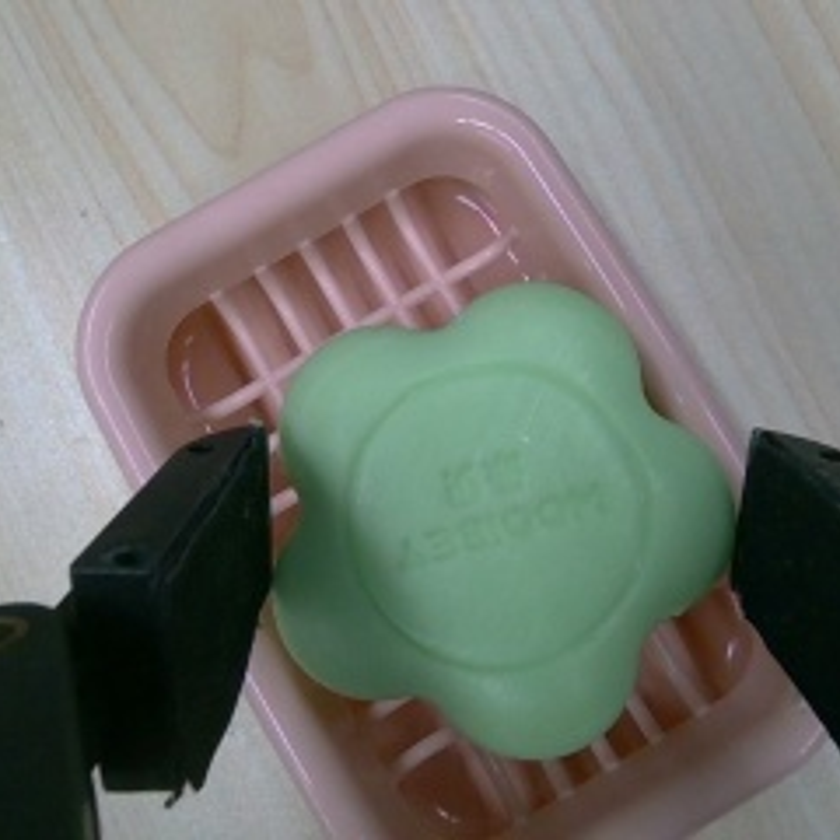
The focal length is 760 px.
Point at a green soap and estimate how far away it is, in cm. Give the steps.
Location: (516, 530)
Opposite edges: (280, 425), (709, 587)
Size in pixels = √((709 − 280)² + (587 − 425)²) = 459 px
Physical size ≈ 5.2 cm
Depth = focal length × physical size / size in pixels = 760 × 5.2 / 459 = 8.6 cm
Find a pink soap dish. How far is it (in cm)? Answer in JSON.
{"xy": [428, 208], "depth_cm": 12.5}
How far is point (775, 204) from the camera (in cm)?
15.0
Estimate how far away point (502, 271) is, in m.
0.129
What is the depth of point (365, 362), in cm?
9.7
